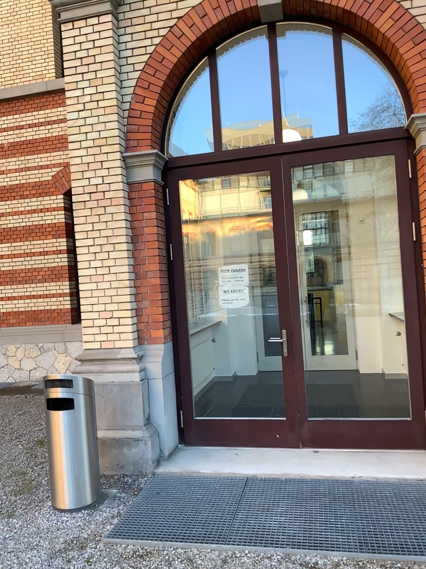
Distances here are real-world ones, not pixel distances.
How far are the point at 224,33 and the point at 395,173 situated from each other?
2.05m

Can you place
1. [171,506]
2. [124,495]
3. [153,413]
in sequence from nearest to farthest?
1. [171,506]
2. [124,495]
3. [153,413]

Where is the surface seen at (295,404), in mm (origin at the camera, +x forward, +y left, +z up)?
(4383, -775, -1176)

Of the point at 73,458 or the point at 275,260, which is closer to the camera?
the point at 73,458

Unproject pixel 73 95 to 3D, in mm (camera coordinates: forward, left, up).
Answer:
(4461, 1319, 1732)

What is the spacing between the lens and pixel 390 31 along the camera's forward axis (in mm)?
3986

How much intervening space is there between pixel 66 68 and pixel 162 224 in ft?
5.63

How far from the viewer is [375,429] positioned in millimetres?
4203

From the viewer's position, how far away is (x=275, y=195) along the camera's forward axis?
4418mm

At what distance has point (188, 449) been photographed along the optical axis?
4492mm

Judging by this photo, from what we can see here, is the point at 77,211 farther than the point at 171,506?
Yes

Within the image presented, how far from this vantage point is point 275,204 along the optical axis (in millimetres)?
4438

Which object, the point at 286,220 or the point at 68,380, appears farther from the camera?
the point at 286,220

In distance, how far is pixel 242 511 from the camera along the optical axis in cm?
327

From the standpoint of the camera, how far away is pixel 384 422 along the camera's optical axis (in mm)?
4207

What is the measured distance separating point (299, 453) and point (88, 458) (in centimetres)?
185

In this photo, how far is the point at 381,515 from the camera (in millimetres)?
3094

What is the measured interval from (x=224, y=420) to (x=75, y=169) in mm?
2800

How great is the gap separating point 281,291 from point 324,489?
1712mm

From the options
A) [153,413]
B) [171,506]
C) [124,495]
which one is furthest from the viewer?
[153,413]

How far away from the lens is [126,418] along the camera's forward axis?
168 inches

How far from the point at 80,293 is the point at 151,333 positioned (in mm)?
783

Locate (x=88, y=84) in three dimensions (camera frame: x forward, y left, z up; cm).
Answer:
(443, 116, 183)
